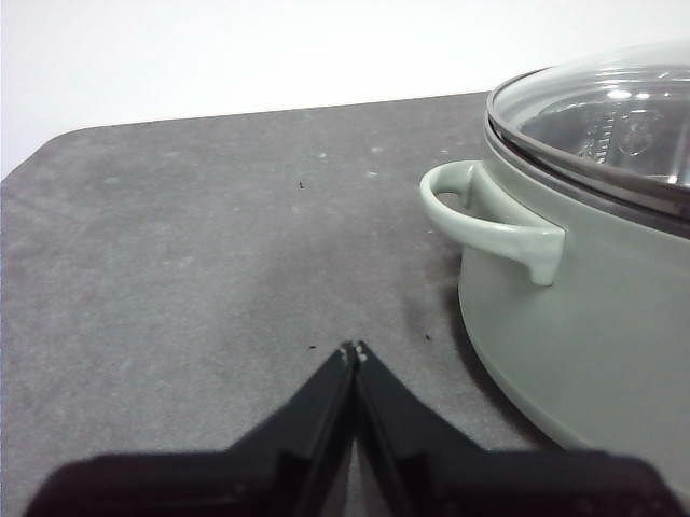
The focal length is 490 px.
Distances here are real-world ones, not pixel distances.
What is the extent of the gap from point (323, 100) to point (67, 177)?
1.197 feet

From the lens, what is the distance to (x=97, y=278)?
388 mm

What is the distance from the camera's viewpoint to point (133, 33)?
0.67m

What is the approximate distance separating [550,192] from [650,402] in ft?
0.28

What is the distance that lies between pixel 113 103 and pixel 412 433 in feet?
2.54

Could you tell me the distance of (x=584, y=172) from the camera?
171mm

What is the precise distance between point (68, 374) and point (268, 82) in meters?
0.54

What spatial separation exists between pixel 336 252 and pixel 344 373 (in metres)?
0.29

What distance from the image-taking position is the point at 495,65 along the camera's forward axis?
739 millimetres

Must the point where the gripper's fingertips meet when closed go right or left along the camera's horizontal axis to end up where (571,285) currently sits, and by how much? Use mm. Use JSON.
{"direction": "right", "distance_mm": 83}

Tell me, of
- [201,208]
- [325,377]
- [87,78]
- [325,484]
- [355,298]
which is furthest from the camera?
[87,78]

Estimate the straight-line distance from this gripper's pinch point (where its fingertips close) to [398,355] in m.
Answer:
0.17

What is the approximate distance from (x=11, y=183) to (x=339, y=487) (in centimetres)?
62.3

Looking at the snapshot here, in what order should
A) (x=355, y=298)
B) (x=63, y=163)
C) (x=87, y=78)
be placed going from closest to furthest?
(x=355, y=298) → (x=63, y=163) → (x=87, y=78)

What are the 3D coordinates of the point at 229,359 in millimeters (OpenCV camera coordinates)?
(-77, 62, 305)

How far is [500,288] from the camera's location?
225 mm

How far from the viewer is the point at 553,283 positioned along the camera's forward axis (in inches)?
7.56

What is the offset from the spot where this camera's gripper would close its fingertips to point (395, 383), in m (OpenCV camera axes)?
(0.009, 0.000, -0.028)

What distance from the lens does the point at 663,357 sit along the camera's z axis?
0.552ft

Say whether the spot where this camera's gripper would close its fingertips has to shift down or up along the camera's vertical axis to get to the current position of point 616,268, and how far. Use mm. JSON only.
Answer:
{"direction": "up", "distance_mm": 24}

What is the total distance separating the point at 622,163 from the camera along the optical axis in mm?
314

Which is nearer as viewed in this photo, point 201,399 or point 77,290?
point 201,399

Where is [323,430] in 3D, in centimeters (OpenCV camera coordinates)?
(-0.5, 3.0, 8.5)

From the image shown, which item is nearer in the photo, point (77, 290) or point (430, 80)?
point (77, 290)

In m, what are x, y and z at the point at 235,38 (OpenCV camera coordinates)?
(-0.164, -0.309, 0.686)

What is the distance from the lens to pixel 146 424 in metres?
0.27

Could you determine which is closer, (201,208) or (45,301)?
(45,301)
